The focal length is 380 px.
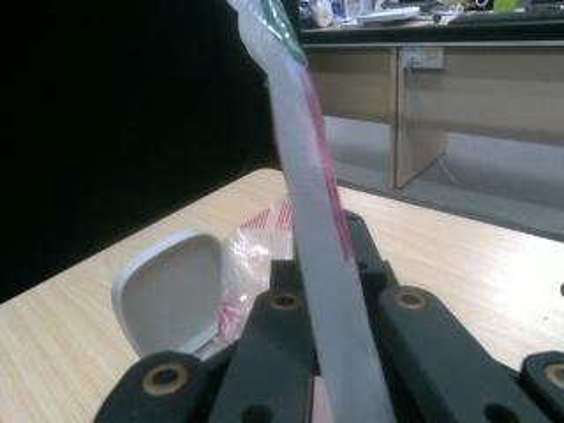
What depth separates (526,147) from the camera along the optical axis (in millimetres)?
2189

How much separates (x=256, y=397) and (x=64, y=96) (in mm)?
786

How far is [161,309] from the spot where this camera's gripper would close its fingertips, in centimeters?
14.4

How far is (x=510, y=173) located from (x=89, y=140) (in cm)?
195.8

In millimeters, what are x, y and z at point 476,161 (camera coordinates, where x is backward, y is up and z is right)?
(-2105, 279, 1084)

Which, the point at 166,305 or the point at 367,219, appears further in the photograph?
the point at 367,219

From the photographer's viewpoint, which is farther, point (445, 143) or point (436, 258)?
point (445, 143)

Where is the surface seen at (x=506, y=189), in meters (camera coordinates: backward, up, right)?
(-1.813, 0.105, 1.080)

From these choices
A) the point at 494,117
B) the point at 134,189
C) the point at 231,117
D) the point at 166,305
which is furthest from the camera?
the point at 494,117

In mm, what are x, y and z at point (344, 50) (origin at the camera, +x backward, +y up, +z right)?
(-1762, 745, 290)

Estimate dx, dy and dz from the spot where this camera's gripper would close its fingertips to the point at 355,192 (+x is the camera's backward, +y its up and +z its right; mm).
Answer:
(-513, 37, 109)

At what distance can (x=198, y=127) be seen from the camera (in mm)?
934

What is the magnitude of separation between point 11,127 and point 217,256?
1.975ft

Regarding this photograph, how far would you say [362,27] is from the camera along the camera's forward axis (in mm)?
1426

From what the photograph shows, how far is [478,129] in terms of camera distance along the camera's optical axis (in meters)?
1.584

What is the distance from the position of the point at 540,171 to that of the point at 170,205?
187.7 centimetres

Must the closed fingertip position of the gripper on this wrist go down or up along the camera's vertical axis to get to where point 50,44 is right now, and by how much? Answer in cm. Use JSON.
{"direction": "up", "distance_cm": 29.3}

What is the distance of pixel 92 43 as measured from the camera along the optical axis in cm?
70.8

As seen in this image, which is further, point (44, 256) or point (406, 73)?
point (406, 73)

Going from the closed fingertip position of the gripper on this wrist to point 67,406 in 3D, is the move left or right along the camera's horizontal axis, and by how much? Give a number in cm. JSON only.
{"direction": "left", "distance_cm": 20.3}

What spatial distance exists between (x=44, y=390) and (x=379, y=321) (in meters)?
0.408

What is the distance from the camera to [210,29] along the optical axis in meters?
0.894

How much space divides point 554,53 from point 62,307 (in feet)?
5.279

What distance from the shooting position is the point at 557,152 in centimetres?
208.2

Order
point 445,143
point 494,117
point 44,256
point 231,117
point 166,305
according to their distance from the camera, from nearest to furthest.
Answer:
point 166,305, point 44,256, point 231,117, point 494,117, point 445,143

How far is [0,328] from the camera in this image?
1.462 feet

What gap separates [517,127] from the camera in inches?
58.83
